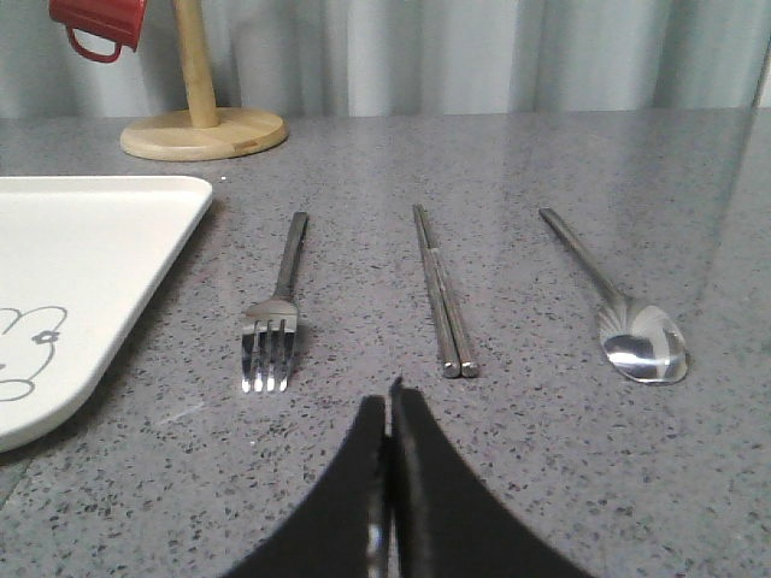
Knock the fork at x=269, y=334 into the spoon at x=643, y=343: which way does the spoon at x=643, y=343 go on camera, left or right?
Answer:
Right
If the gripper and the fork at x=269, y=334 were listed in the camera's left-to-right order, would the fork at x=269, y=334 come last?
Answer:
No
